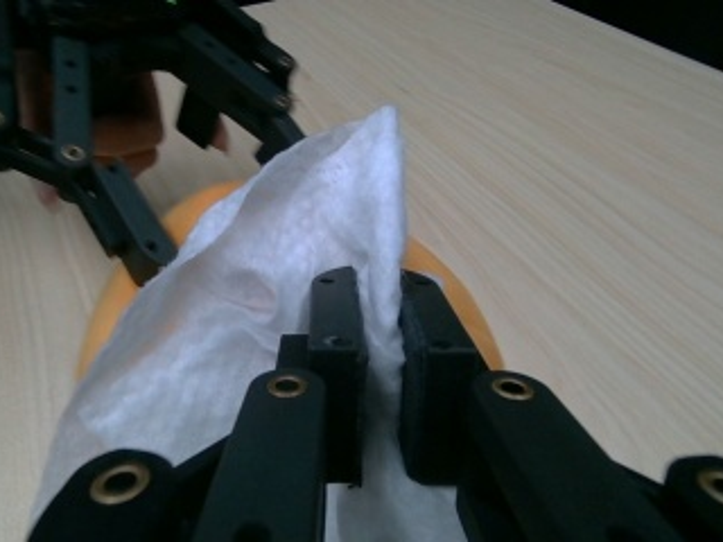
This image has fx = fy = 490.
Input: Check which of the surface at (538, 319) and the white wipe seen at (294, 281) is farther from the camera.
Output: The surface at (538, 319).
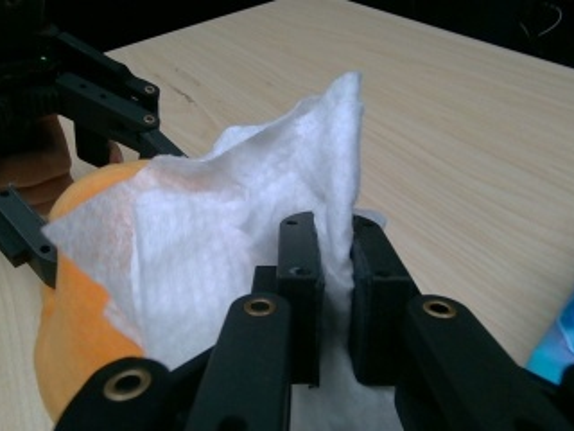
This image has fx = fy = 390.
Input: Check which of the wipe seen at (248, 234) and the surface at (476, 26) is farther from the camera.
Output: The surface at (476, 26).
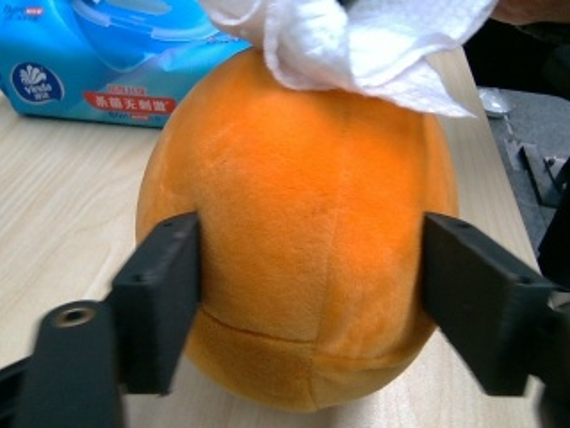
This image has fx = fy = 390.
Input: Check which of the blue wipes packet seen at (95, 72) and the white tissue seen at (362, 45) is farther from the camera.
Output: The blue wipes packet.
